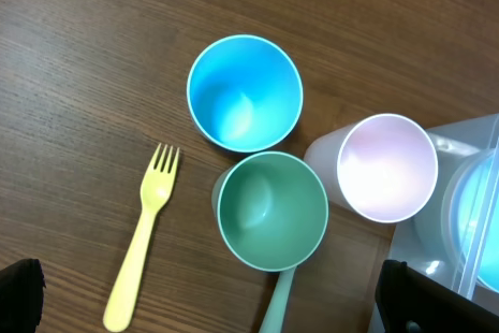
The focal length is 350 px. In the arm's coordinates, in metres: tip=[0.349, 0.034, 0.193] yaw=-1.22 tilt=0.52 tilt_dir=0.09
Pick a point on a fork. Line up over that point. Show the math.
Fork: pixel (160, 175)
Spot straight below the gripper: (176, 202)
Gap right in the image ≈ -0.014 m
Gap up in the image ≈ 0.023 m
Image right, in the arm's axes = (cos(yaw), sin(yaw)) = (cos(-1.22), sin(-1.22)) = (0.344, -0.939)
Image up, in the arm's axes = (-sin(yaw), cos(yaw)) = (0.939, 0.344)
Move = gap right × image right + gap up × image up = -0.014 × (0.344, -0.939) + 0.023 × (0.939, 0.344) = (0.017, 0.021) m
New position = tip + move = (0.349, 0.034) + (0.017, 0.021) = (0.366, 0.055) m
Distance to move = √(0.017² + 0.021²) = 0.027 m
Lined up before moving (within 0.02 m)? 0.027 ≥ 0.02, so no
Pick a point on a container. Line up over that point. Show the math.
Container: pixel (474, 141)
Spot straight below the gripper: (176, 202)
Gap right in the image ≈ 0.224 m
Gap up in the image ≈ 0.052 m
Image right, in the arm's axes = (cos(yaw), sin(yaw)) = (cos(-1.22), sin(-1.22)) = (0.344, -0.939)
Image up, in the arm's axes = (-sin(yaw), cos(yaw)) = (0.939, 0.344)
Move = gap right × image right + gap up × image up = 0.224 × (0.344, -0.939) + 0.052 × (0.939, 0.344) = (0.126, -0.192) m
New position = tip + move = (0.349, 0.034) + (0.126, -0.192) = (0.475, -0.158) m
Distance to move = √(0.126² + (-0.192)²) = 0.230 m
Lined up before moving (within 0.02 m)? 0.230 ≥ 0.02, so no
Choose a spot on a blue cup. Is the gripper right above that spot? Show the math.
Blue cup: pixel (244, 78)
Spot straight below the gripper: (176, 202)
Gap right in the image ≈ 0.053 m
Gap up in the image ≈ 0.103 m
Image right, in the arm's axes = (cos(yaw), sin(yaw)) = (cos(-1.22), sin(-1.22)) = (0.344, -0.939)
Image up, in the arm's axes = (-sin(yaw), cos(yaw)) = (0.939, 0.344)
Move = gap right × image right + gap up × image up = 0.053 × (0.344, -0.939) + 0.103 × (0.939, 0.344) = (0.115, -0.014) m
New position = tip + move = (0.349, 0.034) + (0.115, -0.014) = (0.464, 0.020) m
Distance to move = √(0.115² + (-0.014)²) = 0.116 m
Lined up (within 0.02 m)? 0.116 ≥ 0.02, so no
